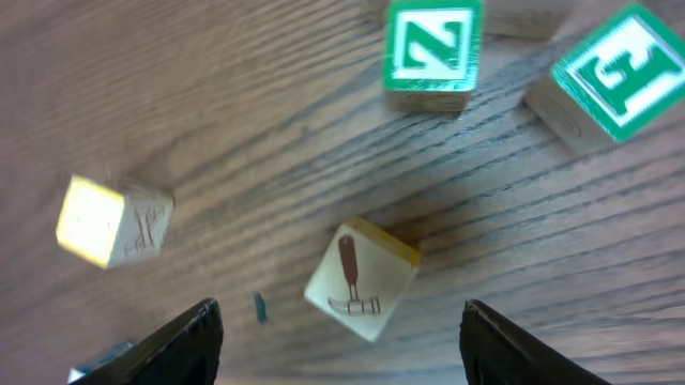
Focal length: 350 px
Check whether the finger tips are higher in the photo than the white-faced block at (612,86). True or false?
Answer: False.
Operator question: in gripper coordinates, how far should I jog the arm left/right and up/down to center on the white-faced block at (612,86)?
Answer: 8 cm to the right and 6 cm up.
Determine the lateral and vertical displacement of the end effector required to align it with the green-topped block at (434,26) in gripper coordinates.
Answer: 3 cm to the right and 7 cm up.
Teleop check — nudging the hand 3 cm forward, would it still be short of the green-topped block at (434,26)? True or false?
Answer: True.
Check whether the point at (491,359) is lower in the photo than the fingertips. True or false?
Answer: True.
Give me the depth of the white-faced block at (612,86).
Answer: 10 cm.
